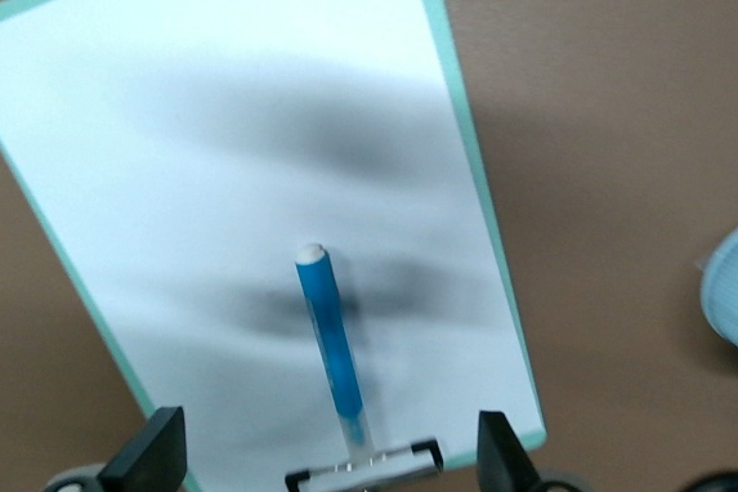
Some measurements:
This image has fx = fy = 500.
Prompt: Tell me the distance from the viewpoint to the clipboard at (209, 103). Give it in cm.
Response: 23.5cm.

Prompt: Give the fingertip-relative position of the blue marker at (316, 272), gripper frame. Give it in cm.
Response: Left: 1.5cm; up: 3.5cm; forward: 8.9cm.

Prompt: What left-right and up-down translation of the end effector aligns it with the clipboard, leaving depth alone? Give it in cm.
Response: Left: 6.4cm; up: 11.6cm.

